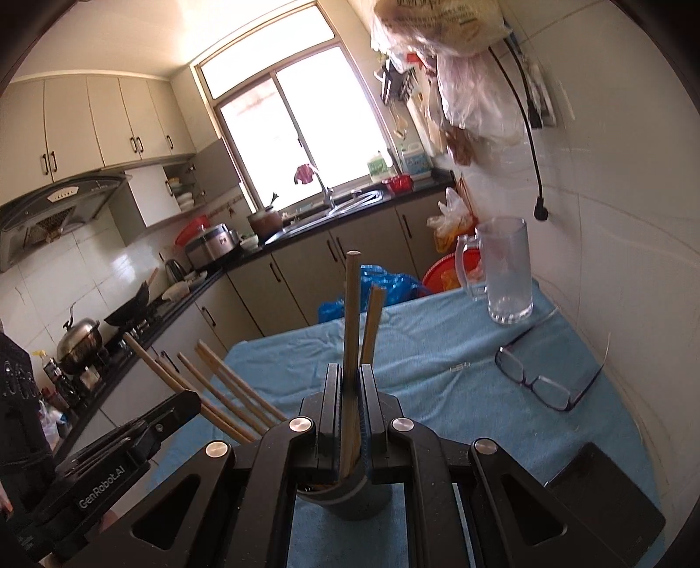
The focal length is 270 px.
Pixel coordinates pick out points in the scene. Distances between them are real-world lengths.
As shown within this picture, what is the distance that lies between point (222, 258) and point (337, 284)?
2.537 ft

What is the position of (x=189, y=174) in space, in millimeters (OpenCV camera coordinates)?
(-1282, -1050, 1760)

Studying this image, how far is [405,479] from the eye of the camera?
6.3 centimetres

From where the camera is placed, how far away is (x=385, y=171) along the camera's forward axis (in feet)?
5.552

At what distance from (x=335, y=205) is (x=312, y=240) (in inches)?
18.08

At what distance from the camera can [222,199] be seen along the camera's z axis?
187.1 centimetres

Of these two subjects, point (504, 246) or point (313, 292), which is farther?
point (313, 292)

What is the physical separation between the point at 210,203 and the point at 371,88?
151.0 centimetres

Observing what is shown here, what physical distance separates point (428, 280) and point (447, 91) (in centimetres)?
58.3

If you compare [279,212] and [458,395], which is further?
[279,212]

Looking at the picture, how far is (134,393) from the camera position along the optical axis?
2.556 ft

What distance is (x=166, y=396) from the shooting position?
36.75 inches

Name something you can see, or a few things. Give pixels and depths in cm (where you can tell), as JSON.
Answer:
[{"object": "blue cloth", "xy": [438, 341], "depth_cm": 40.2}, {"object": "glass mug", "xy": [508, 271]}]

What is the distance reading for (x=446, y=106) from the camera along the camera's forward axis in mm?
449

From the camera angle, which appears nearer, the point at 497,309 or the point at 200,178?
the point at 497,309

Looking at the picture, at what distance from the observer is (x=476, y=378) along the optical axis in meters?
0.310

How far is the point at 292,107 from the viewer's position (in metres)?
1.576

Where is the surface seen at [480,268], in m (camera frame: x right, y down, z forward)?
(0.435, -0.107, 0.788)
